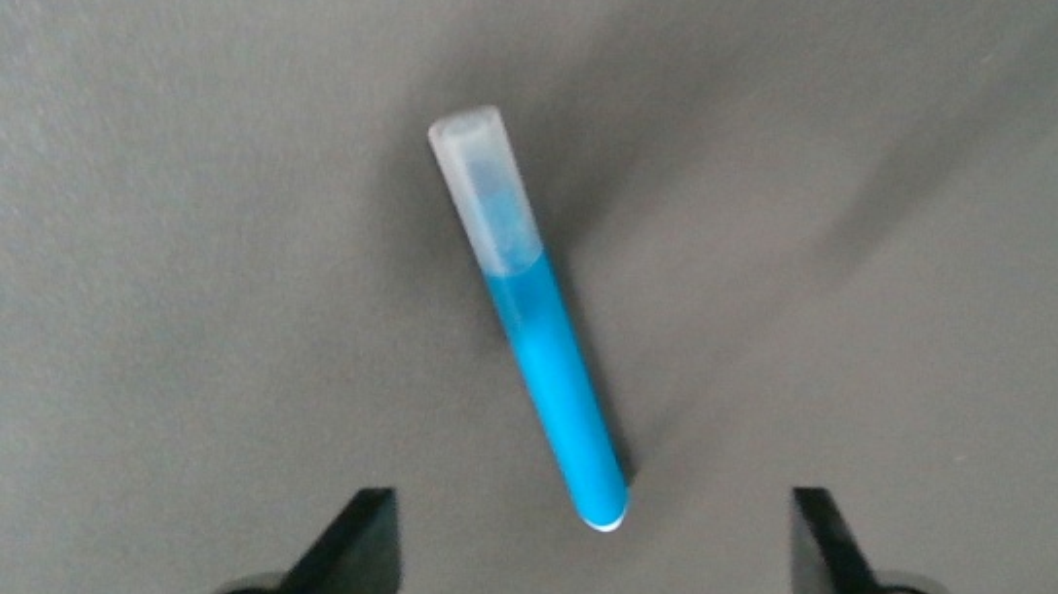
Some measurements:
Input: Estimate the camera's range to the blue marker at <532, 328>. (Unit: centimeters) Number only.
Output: 18.9
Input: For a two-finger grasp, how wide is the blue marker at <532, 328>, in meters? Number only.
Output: 0.017
